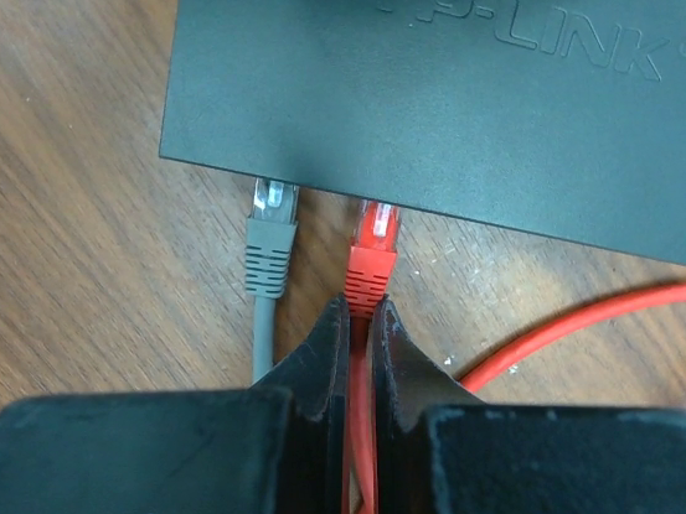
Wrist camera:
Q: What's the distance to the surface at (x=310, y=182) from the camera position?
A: 4.7 in.
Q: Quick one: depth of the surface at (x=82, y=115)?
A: About 5.5 in.
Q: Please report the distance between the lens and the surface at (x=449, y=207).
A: Close to 4.8 in.
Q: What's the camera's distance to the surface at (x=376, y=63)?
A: About 4.5 in from the camera.
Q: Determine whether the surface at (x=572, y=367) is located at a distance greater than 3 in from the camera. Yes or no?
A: yes
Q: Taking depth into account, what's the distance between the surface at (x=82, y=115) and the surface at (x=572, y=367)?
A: Roughly 6.7 in.
